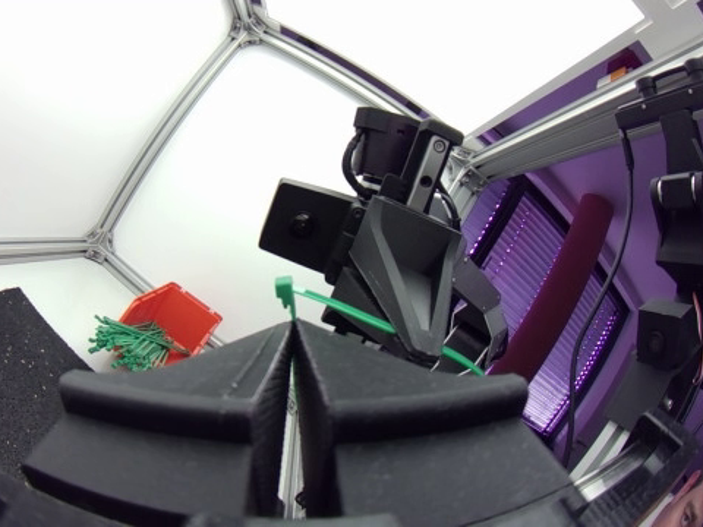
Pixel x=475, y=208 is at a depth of 2.617 metres.
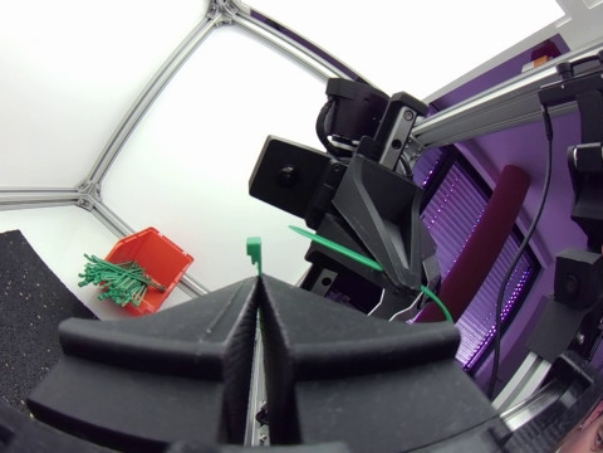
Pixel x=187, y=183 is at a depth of 0.759 metres.
